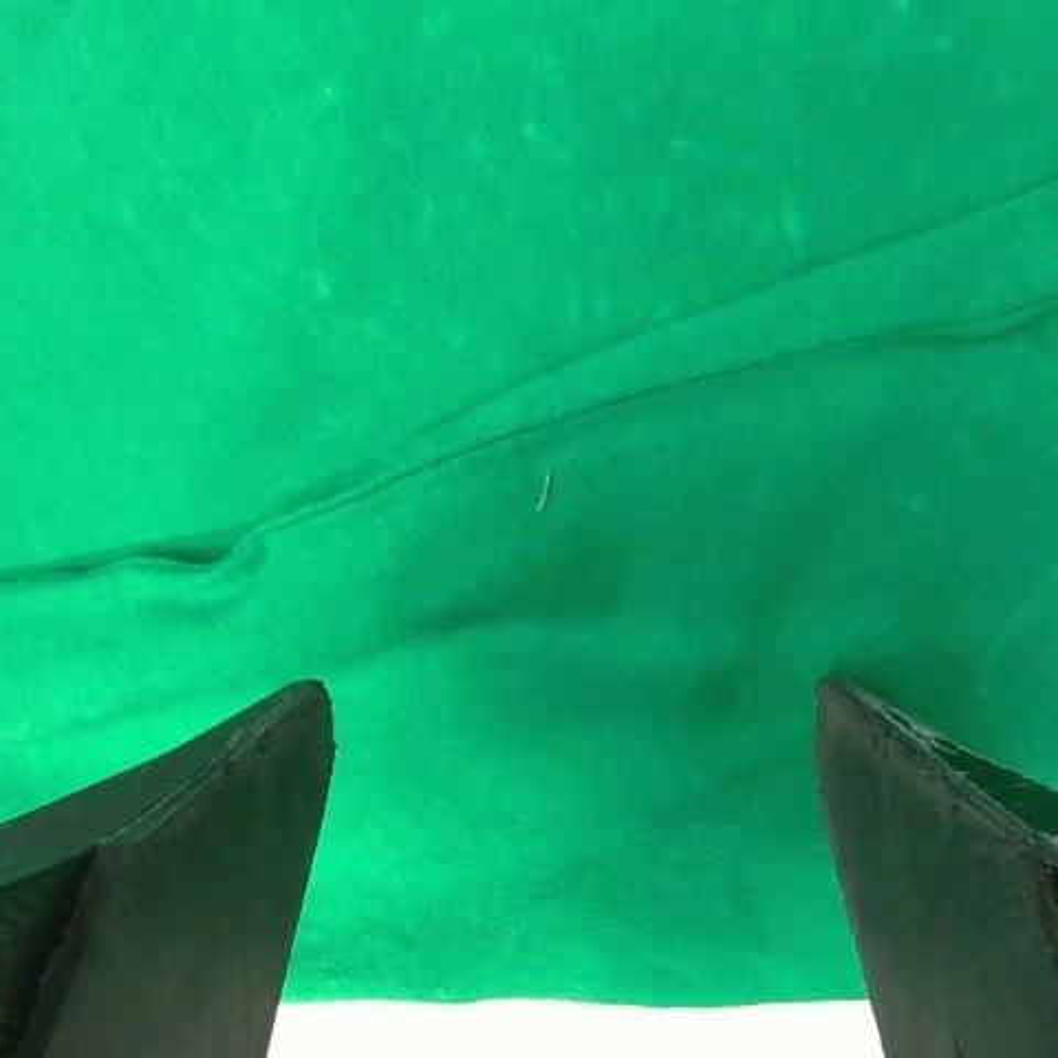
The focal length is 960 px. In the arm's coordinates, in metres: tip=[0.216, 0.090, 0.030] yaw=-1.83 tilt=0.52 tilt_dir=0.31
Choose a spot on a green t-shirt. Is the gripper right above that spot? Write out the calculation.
Green t-shirt: at (512, 331)
Going straight down, the gripper lands at: (606, 651)
Gap right in the image: about -0.014 m
Gap up in the image: about 0.054 m
Image right, in the arm's axes = (cos(yaw), sin(yaw)) = (cos(-1.83), sin(-1.83)) = (-0.256, -0.967)
Image up, in the arm's axes = (-sin(yaw), cos(yaw)) = (0.967, -0.256)
Move = gap right * image right + gap up * image up = -0.014 * (-0.256, -0.967) + 0.054 * (0.967, -0.256) = (0.056, 0.000) m
Goal = tip + move = (0.216, 0.090) + (0.056, 0.000) = (0.272, 0.090) m
Length of the move = sqrt(0.056^2 + 0.000^2) = 0.056 m
Lined up (within 0.02 m)? 0.056 >= 0.02, so no
